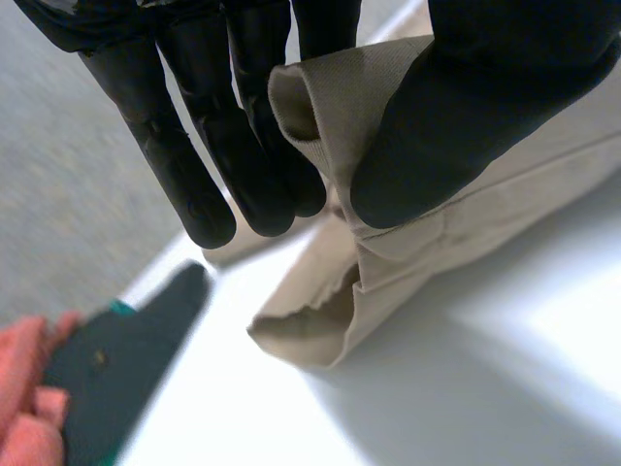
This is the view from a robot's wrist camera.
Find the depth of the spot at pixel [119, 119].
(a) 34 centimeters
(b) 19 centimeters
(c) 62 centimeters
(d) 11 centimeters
c
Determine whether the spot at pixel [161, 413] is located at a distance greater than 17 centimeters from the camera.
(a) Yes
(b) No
a
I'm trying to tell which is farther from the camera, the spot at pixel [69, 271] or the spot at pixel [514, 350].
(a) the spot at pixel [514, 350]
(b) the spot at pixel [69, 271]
b
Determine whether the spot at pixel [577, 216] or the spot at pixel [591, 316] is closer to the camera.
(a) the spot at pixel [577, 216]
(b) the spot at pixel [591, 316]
b
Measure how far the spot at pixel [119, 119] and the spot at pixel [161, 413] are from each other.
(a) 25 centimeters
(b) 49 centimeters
b
